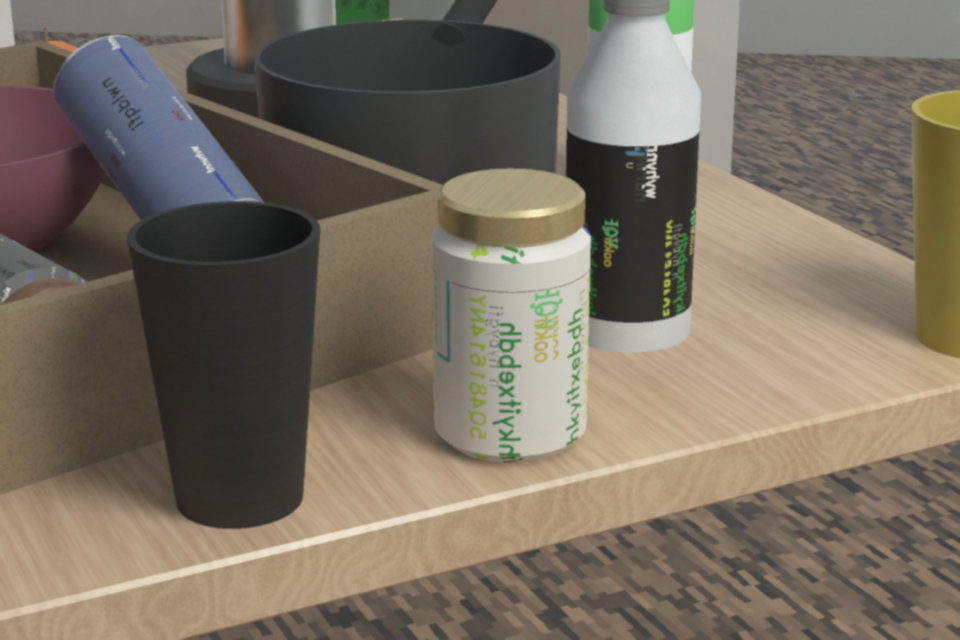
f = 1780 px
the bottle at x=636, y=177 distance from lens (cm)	81
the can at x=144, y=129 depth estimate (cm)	86
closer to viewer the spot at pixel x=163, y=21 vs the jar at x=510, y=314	jar at x=510, y=314
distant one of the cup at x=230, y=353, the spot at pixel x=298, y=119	spot at pixel x=298, y=119
